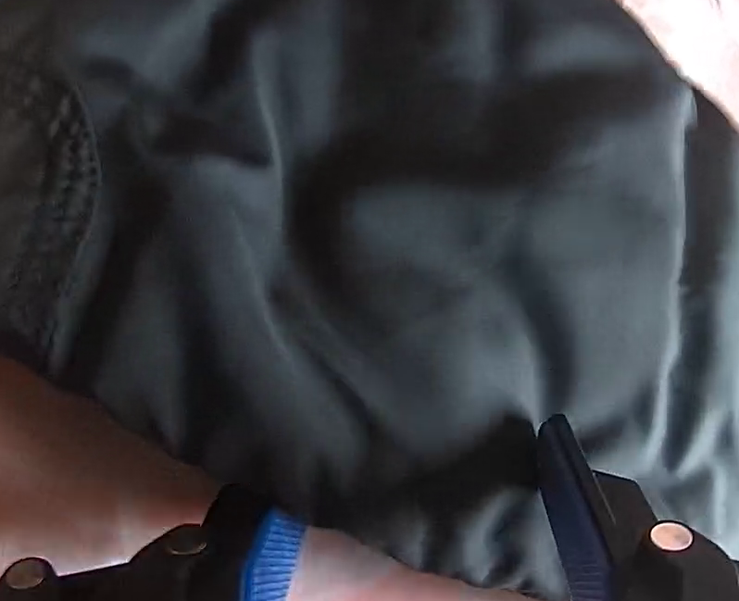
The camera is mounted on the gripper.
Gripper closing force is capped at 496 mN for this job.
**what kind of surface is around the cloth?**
It's a plain surface that looks brownish-pink at lower left and very bright at top right.

**Which is nearer to us in this shot, the black pants seen at [281, 135] or pixel [633, 588]? Reply in plain English.**
That's pixel [633, 588].

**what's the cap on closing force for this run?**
496 mN

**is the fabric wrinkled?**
Yes, it's wrinkled.

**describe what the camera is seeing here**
A close-up of wrinkled dark fabric, probably a garment, with two black and blue gripper fingers at the bottom edge.

